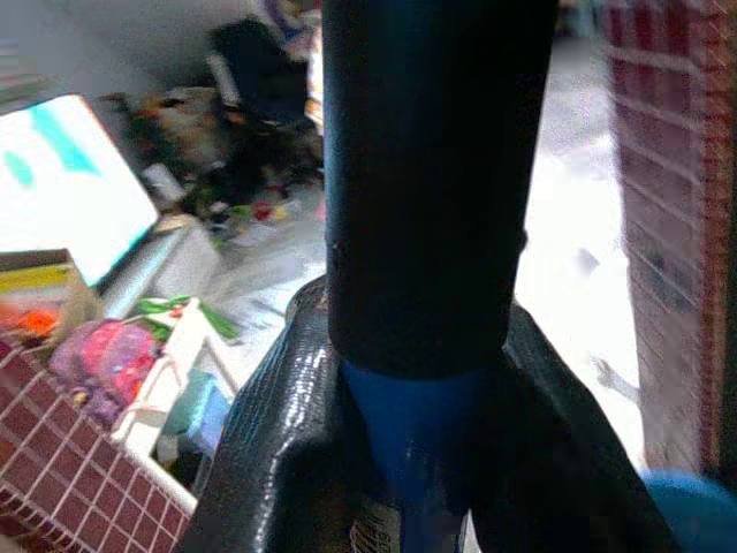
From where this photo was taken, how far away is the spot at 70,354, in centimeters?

92.4 centimeters

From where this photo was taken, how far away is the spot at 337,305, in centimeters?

6.0 centimeters

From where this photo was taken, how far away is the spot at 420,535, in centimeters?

7.1 centimeters

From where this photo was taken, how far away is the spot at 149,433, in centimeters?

94.2 centimeters

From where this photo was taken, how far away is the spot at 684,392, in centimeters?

58.1 centimeters

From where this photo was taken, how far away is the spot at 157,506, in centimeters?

84.4 centimeters

